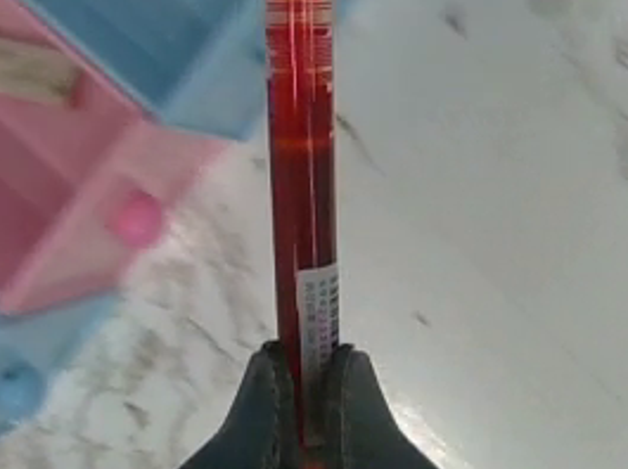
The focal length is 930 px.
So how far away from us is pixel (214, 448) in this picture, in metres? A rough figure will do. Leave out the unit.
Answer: 0.10
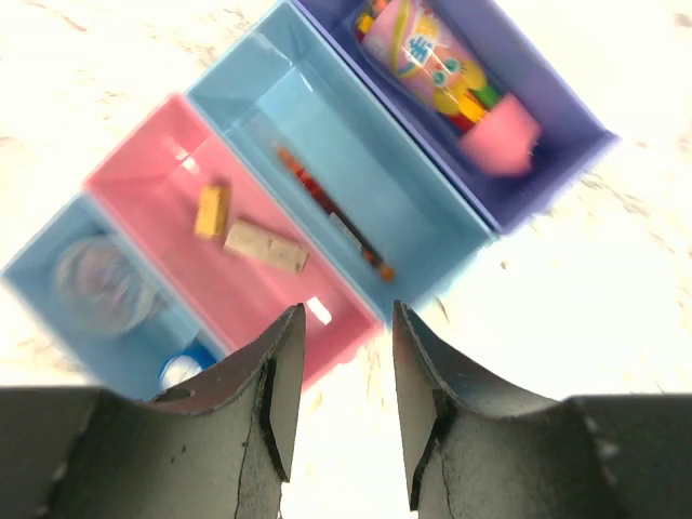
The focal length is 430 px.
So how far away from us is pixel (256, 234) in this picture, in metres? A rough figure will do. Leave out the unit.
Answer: 0.28
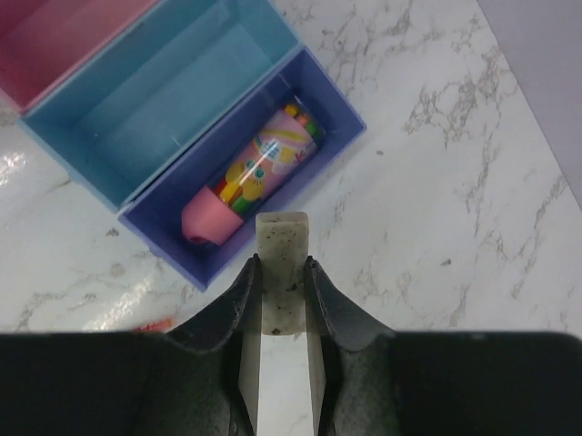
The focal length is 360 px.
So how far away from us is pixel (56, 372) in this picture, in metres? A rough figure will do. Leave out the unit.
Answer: 0.03
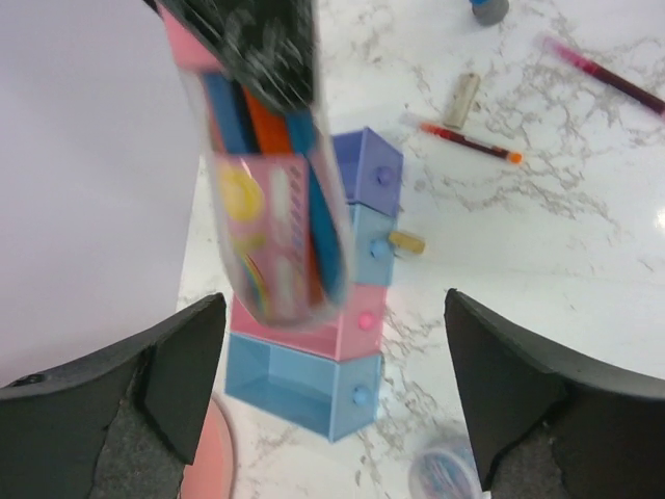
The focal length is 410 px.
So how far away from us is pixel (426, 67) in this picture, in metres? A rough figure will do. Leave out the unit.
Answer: 0.45
